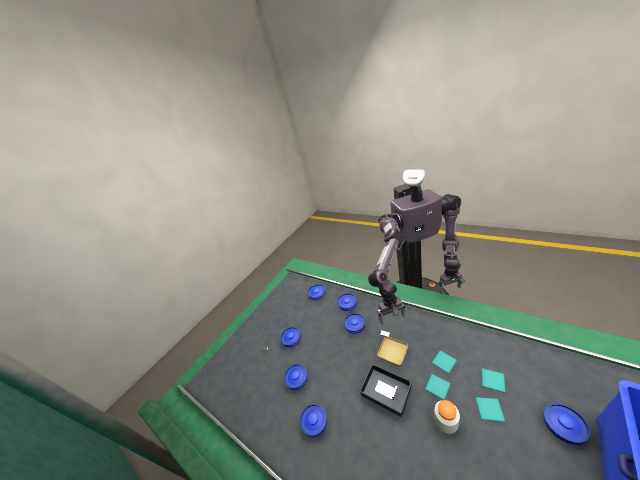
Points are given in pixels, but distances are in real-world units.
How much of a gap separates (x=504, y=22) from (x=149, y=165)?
331.8 centimetres

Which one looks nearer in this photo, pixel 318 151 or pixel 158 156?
pixel 158 156

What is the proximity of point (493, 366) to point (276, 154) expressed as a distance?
3.386 meters

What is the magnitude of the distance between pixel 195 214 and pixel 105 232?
0.809m

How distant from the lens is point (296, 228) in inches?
167.28

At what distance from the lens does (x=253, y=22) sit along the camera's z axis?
3056 mm

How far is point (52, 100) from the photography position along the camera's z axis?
1.832 meters

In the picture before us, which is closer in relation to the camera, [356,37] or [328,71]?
[356,37]

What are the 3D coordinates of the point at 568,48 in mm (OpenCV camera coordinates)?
(1952, -1505, 1998)

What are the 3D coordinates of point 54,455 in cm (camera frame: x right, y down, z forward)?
(-138.1, 112.1, 132.3)

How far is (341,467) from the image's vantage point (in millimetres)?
1020

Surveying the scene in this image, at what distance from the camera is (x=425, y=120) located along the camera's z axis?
9.286 feet

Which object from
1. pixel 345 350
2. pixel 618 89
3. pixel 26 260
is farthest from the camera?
pixel 618 89

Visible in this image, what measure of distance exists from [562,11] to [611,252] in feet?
6.985

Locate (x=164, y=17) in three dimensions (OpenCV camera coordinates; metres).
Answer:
(-1.415, -2.025, 2.315)

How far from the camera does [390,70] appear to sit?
2728mm

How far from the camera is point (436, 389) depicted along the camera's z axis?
1153 mm

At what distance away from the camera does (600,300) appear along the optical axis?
2.086m

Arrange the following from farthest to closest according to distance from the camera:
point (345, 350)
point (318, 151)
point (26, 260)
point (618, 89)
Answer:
point (318, 151) → point (618, 89) → point (26, 260) → point (345, 350)

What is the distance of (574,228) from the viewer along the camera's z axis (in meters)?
2.680

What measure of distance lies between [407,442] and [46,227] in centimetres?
270.6

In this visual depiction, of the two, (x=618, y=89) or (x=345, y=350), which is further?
(x=618, y=89)

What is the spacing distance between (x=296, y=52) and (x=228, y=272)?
2.882 meters
